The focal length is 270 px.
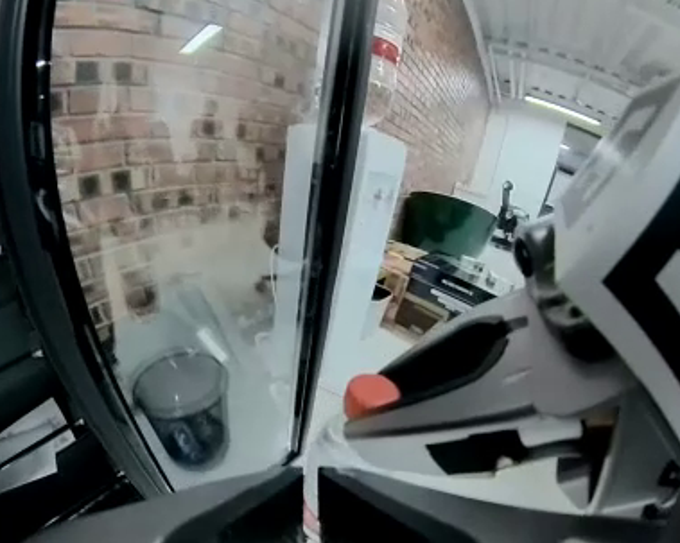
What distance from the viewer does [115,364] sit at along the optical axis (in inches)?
8.05

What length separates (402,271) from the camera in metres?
1.30

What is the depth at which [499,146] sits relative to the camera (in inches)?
162.59

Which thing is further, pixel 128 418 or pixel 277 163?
pixel 277 163

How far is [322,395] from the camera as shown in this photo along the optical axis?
2.837 ft

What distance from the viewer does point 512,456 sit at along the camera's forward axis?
0.07 meters

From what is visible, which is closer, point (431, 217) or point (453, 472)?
point (453, 472)

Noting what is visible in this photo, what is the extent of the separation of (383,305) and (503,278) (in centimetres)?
60.6

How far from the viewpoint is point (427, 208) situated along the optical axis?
6.246ft

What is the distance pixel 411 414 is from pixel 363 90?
38.5 centimetres

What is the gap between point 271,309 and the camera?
0.41m

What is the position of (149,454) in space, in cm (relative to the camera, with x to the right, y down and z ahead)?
(-25.0, 22.9, 24.8)

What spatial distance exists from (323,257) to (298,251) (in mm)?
38

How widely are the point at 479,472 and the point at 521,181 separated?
5.12 meters

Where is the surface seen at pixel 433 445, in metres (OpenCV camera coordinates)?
(0.036, 0.061, 0.083)

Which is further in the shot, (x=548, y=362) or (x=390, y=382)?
(x=390, y=382)

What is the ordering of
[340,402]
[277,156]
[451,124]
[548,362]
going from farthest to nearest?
[451,124] > [340,402] > [277,156] > [548,362]

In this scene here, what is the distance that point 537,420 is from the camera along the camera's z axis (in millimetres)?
63

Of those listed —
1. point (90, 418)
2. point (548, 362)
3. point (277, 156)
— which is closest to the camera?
point (548, 362)

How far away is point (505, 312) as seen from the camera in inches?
4.87

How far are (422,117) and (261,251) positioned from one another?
195.9 centimetres

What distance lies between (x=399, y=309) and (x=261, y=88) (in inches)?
46.83

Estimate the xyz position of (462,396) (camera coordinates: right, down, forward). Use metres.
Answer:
(0.045, 0.043, 0.087)
